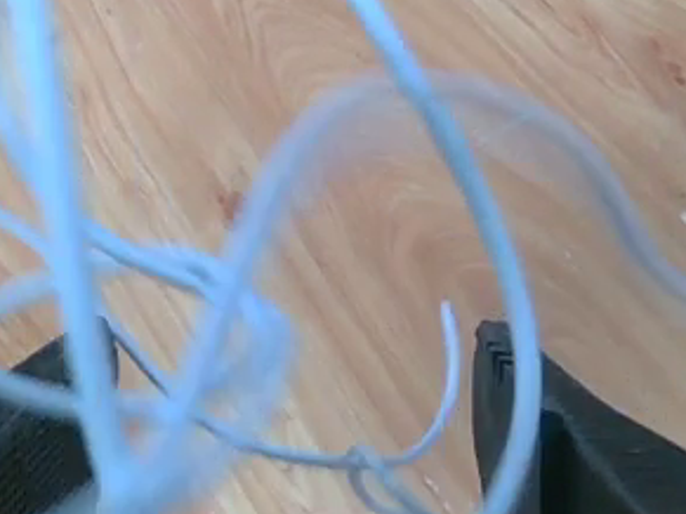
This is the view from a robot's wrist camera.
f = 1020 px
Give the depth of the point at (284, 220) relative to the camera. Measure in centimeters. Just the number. 38.0
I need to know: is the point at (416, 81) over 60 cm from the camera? No.
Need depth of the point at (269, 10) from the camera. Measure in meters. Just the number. 0.414
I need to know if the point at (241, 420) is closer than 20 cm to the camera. No.
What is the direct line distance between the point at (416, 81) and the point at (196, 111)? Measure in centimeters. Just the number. 9.4
